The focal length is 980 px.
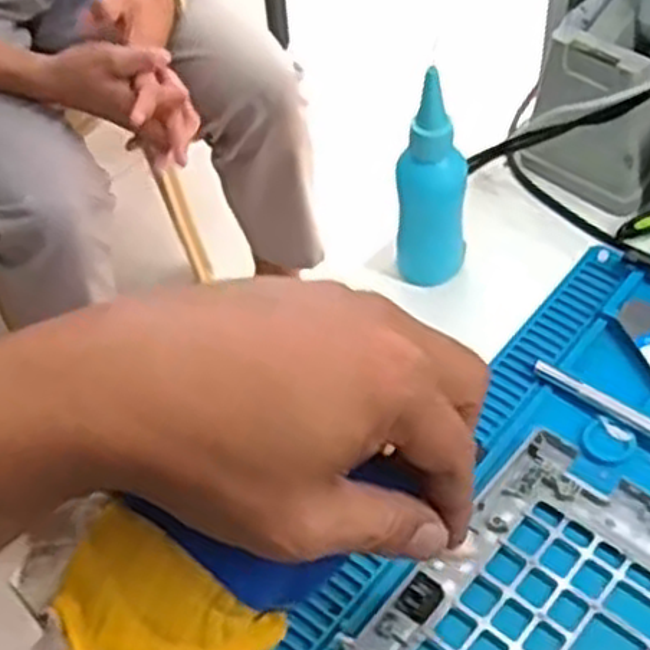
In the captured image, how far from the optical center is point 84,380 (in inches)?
10.70

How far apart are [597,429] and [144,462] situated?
25.1 centimetres

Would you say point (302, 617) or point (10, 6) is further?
point (10, 6)

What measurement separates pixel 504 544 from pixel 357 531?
0.429 feet

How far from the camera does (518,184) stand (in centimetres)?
56.8

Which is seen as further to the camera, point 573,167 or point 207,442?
point 573,167

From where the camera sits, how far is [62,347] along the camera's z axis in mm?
278

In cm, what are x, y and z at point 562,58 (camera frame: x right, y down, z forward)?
(12.6, -14.1, 52.0)

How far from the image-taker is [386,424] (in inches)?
11.63

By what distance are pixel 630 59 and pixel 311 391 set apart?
30.5cm

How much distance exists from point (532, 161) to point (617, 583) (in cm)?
26.1

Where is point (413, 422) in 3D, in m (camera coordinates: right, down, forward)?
(0.027, 0.030, 0.301)

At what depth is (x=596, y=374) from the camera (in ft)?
1.546

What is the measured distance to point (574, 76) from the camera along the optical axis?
1.691 feet

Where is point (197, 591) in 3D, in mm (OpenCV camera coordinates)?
(-42, 89, 325)

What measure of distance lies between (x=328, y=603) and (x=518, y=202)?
269 millimetres

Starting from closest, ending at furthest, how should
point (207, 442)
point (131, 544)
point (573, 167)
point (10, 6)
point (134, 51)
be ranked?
point (207, 442)
point (131, 544)
point (573, 167)
point (134, 51)
point (10, 6)

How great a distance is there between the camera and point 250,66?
0.959 m

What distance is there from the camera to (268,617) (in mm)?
351

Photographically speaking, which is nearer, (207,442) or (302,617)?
(207,442)

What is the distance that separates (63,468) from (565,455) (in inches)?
9.57

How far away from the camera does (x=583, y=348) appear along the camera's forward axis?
0.485 m

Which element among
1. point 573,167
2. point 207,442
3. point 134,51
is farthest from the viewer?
point 134,51
